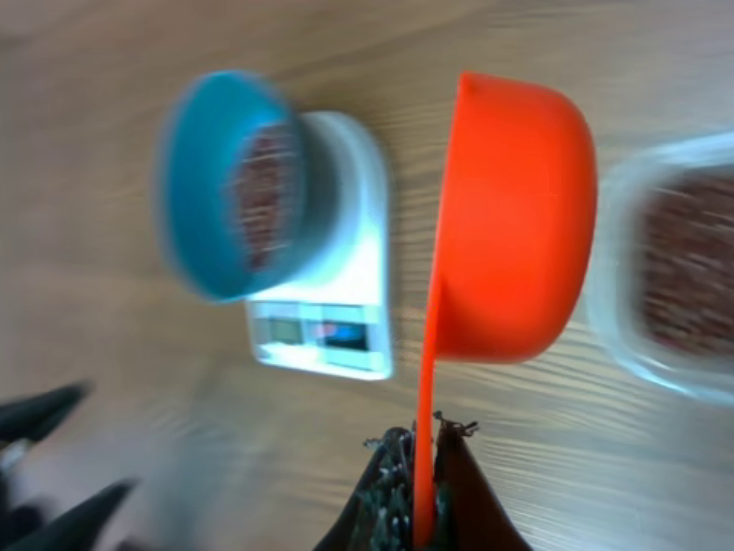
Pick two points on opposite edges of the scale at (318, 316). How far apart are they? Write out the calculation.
Actual size ≈ 21.9 cm
Edges: (315, 112), (320, 372)
Size in the image = √((320 − 315)² + (372 − 112)²) = 260 px
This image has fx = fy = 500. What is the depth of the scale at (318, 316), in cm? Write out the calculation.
Depth = focal length × actual size ÷ size in the image = 500 × 21.9 ÷ 260 = 42.1 cm
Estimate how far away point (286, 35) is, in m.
0.47
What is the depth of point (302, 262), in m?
0.36
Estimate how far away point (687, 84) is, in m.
0.28
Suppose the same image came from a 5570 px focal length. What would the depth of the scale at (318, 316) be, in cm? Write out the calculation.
Depth = focal length × actual size ÷ size in the image = 5570 × 21.9 ÷ 260 = 469.2 cm
